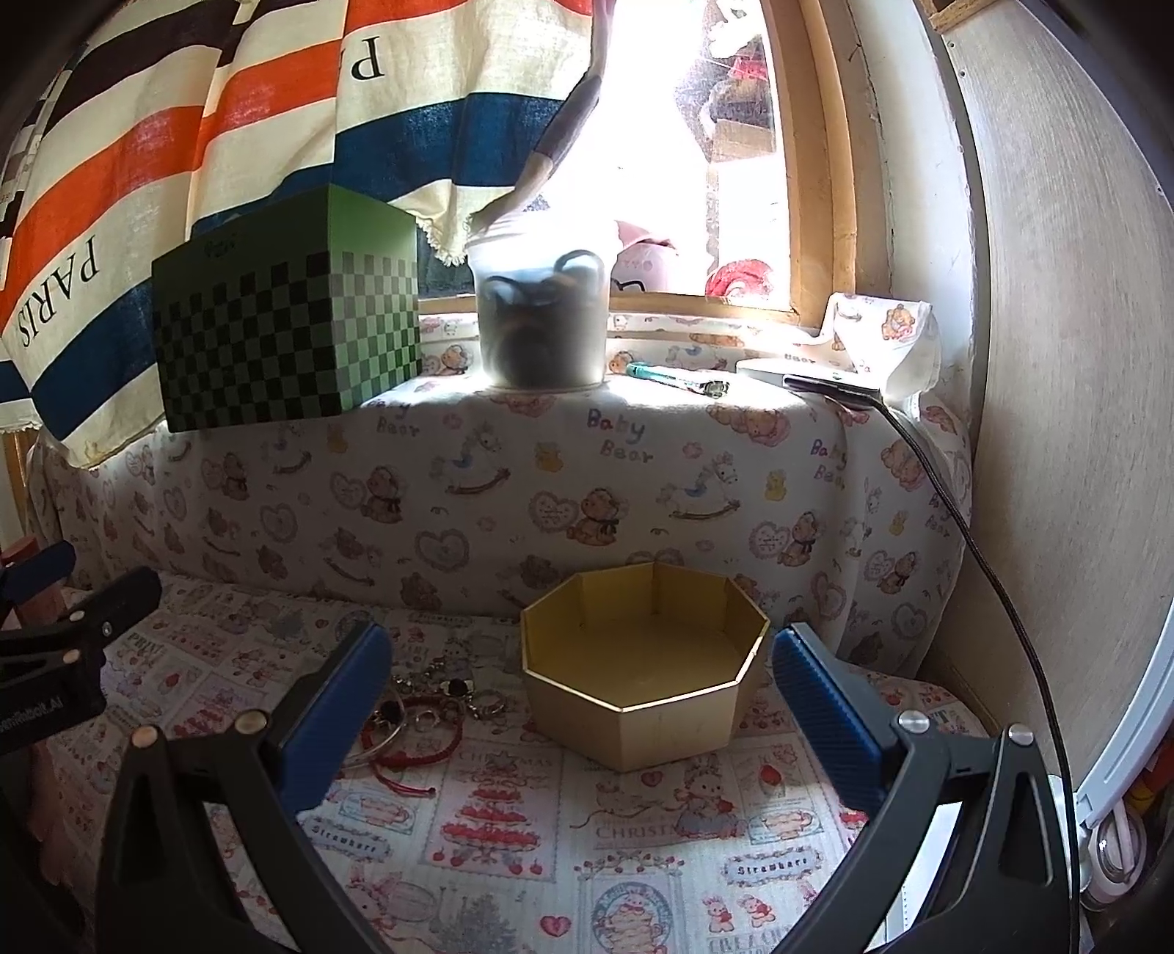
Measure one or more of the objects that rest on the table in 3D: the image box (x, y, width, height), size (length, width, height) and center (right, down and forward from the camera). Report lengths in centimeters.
gold octagonal box: [521, 563, 248, 208], [12.3, 12.2, 4.9], [3.0, 8.9, 21.6] cm

